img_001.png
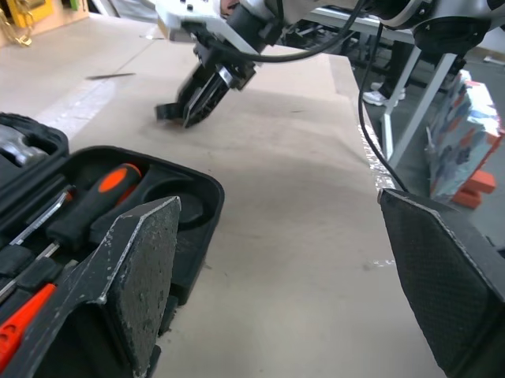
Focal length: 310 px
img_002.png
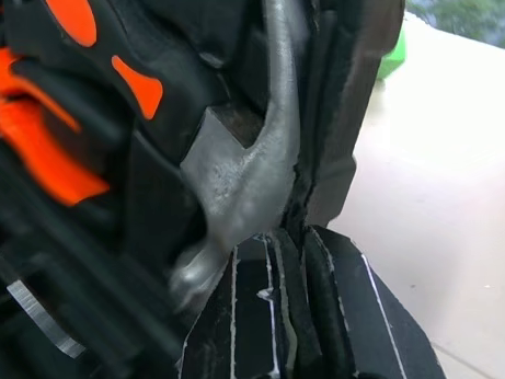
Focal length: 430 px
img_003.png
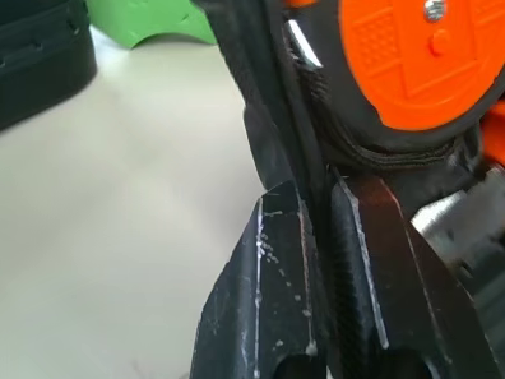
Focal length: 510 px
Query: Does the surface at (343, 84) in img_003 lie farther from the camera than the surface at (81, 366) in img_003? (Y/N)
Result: N
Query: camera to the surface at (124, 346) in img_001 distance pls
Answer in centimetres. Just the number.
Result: 6.2
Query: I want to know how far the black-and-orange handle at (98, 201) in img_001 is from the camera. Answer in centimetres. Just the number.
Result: 22.8
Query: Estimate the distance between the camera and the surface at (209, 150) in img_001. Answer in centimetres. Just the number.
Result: 33.1
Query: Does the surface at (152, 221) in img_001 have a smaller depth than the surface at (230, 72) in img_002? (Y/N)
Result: Y
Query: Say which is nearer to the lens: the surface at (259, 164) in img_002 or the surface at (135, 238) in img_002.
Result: surface at (259, 164) in img_002
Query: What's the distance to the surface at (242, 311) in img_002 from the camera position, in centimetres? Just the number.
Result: 6.5
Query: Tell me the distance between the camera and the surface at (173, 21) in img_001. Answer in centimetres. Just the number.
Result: 25.0
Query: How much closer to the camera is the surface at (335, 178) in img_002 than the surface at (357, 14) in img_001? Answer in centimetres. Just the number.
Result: 18.3
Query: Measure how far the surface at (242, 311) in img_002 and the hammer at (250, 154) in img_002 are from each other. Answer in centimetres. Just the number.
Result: 4.0
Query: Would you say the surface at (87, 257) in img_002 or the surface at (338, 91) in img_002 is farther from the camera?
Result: surface at (87, 257) in img_002
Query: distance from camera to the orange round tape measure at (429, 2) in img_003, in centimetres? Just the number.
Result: 8.0
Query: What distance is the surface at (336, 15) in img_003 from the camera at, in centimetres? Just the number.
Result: 7.6
